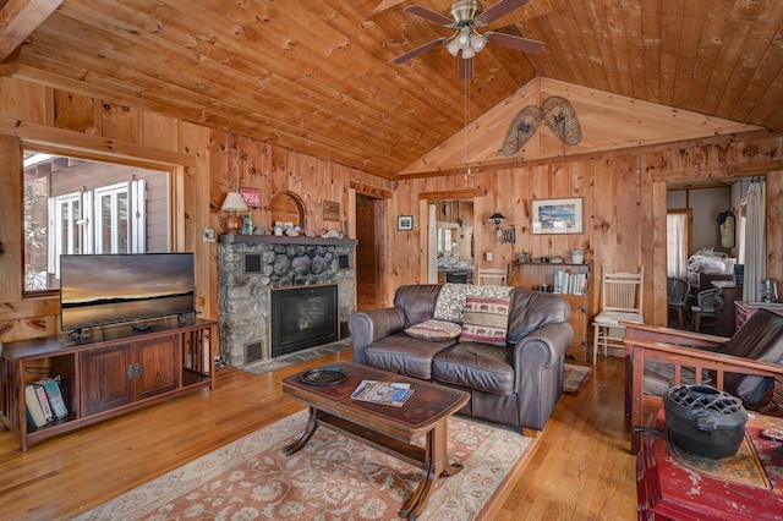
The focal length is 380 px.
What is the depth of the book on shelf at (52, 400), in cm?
268.9
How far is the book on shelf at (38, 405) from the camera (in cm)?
258.0
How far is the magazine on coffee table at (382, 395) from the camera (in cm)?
216.2
